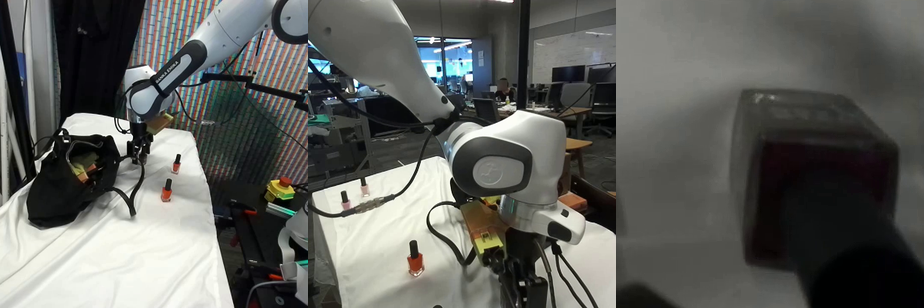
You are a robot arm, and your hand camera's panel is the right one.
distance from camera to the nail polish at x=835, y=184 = 132 mm.
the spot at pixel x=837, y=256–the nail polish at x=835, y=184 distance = 27 mm.
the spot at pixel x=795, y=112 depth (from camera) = 153 mm.
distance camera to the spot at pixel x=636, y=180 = 175 mm.
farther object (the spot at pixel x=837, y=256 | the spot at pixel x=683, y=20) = The spot at pixel x=683, y=20.
